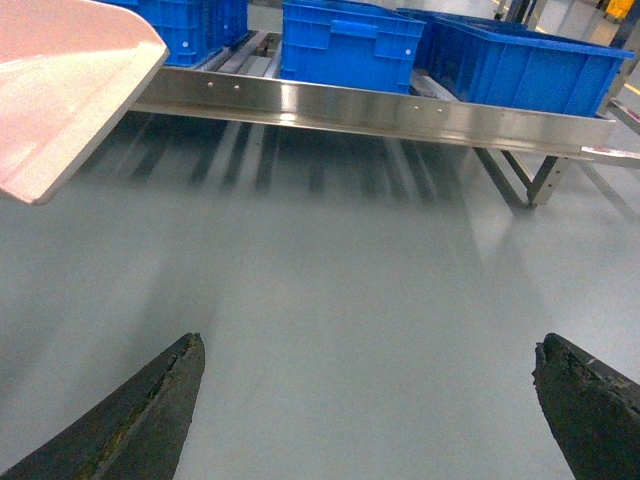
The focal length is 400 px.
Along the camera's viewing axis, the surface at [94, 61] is 334 mm out.
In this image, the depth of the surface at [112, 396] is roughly 75 mm.
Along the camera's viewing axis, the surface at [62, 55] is 333 mm out.
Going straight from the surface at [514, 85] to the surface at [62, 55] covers 938 mm.
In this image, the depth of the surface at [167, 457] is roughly 84 mm.
